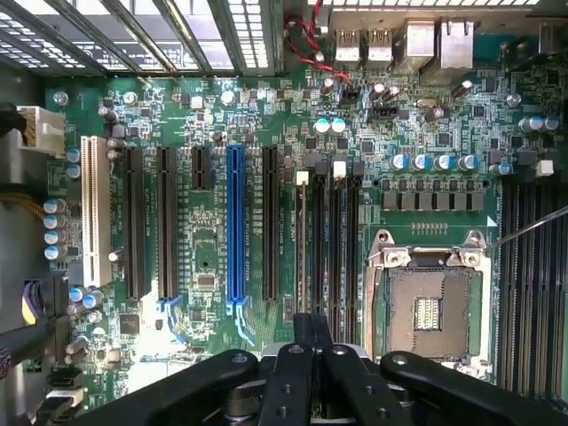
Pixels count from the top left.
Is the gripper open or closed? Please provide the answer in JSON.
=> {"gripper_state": "closed"}
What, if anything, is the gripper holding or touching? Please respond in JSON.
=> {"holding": null, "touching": null}
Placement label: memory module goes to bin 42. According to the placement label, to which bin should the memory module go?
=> Bin 42
depth from camera for the open processor socket at pixel 429,305
[centimetres]
=> 21.1 cm
For the point at 228,376 and the point at 90,96, which is farther from the camera?
=> the point at 90,96
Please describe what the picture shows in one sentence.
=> The picture shows a green computer motherboard inside a metal case, viewed from above, with expansion slots, memory slots and a processor socket, and a black robotic gripper at the bottom edge.
